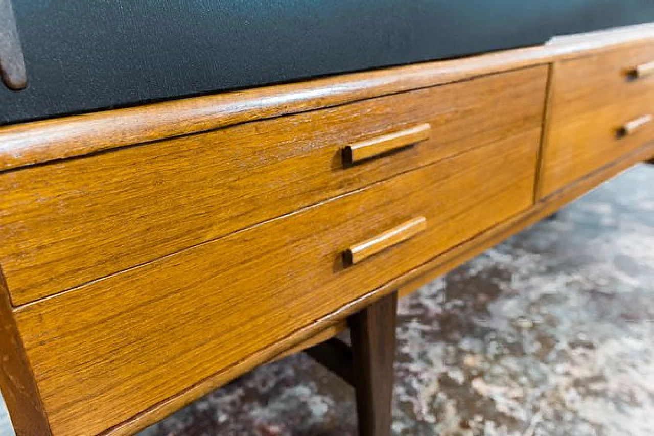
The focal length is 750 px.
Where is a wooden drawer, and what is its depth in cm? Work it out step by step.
Position in the image: (255, 287)
Edge pixels: (39, 381), (534, 161)
Span in the image = sqrt((534 - 39)^2 + (381 - 161)^2) = 542 px
True span: about 62.0 cm
Distance from the camera = focal length * true span / span in the image = 750 * 62.0 / 542 = 85.8 cm
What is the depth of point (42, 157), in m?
0.69
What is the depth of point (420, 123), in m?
1.00
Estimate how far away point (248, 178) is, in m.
0.83
